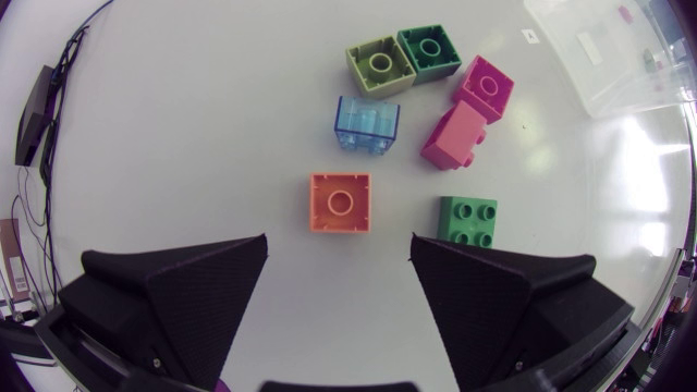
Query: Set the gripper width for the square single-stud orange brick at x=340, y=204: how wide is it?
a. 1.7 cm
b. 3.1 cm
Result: b
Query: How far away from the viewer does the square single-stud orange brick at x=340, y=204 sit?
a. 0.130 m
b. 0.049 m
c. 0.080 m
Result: a
